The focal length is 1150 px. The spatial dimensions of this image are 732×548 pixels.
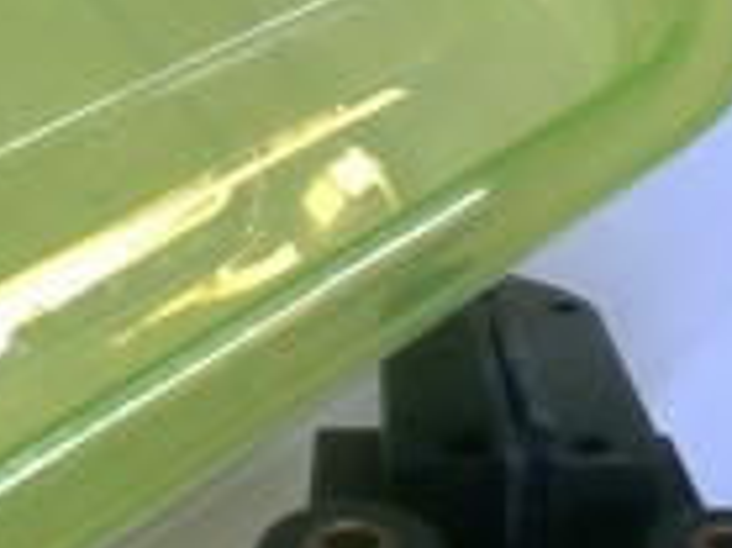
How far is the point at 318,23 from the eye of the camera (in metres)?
0.158

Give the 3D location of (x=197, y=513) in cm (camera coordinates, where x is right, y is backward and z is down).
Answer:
(-1.6, -10.9, 2.3)

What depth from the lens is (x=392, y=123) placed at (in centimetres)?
15.2

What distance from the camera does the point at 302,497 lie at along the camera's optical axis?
11.2 centimetres

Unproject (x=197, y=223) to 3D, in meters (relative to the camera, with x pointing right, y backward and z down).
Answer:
(-0.019, -0.134, -0.005)

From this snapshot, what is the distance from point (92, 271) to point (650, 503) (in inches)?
2.80

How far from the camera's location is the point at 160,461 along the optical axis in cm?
10.5

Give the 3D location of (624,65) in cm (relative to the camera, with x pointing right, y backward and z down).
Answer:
(3.8, -17.0, -3.0)

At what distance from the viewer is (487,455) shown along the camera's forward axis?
8.0cm

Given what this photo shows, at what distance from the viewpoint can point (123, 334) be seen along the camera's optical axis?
0.408 feet

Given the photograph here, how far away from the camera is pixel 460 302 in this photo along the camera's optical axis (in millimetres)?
118

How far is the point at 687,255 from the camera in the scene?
0.513 feet

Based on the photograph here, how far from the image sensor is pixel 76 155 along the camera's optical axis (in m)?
0.134

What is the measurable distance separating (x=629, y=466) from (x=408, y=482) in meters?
0.016

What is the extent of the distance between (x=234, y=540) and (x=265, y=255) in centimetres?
3.8
